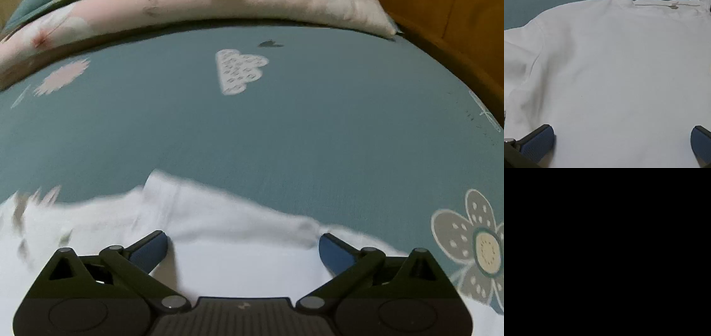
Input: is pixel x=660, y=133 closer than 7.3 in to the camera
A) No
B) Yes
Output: B
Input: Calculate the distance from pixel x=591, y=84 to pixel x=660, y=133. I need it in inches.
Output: 3 in
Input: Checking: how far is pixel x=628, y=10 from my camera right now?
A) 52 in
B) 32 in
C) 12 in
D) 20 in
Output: C
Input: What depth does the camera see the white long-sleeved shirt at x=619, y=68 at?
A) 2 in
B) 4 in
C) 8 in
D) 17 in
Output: C
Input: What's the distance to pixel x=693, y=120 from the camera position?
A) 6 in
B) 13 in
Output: A
